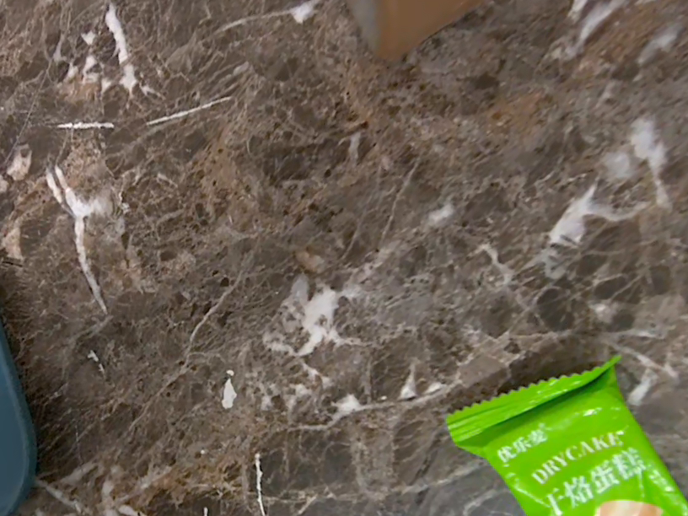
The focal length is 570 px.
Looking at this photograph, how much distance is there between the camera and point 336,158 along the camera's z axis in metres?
0.233

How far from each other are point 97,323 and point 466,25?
7.09 inches

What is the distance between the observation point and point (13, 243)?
24.8 centimetres

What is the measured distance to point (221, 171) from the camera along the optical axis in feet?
0.782

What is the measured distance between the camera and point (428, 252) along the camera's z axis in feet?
0.737

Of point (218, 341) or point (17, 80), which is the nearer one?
point (218, 341)

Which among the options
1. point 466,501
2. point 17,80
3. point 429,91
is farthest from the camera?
point 17,80

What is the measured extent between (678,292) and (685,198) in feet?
0.090

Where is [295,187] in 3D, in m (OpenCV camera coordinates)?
(-0.021, -0.025, 0.234)

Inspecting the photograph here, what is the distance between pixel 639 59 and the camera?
0.738ft

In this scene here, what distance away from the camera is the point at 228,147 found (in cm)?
23.9

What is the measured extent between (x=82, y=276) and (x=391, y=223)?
0.136 metres

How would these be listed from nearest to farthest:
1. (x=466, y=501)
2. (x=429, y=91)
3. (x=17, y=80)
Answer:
(x=466, y=501)
(x=429, y=91)
(x=17, y=80)

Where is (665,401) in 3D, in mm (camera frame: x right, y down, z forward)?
(98, 45, 210)

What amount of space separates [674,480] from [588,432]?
0.025 metres

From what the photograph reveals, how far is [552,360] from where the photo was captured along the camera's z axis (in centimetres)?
21.5

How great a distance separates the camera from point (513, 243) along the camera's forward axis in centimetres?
22.2

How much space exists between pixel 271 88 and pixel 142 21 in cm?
6.8

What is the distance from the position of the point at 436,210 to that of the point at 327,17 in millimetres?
83

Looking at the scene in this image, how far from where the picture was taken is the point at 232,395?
22.6 cm

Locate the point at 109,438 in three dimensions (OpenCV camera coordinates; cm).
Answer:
(-10.4, 7.4, 23.0)

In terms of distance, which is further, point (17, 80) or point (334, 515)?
point (17, 80)

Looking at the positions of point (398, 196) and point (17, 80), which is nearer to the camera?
point (398, 196)
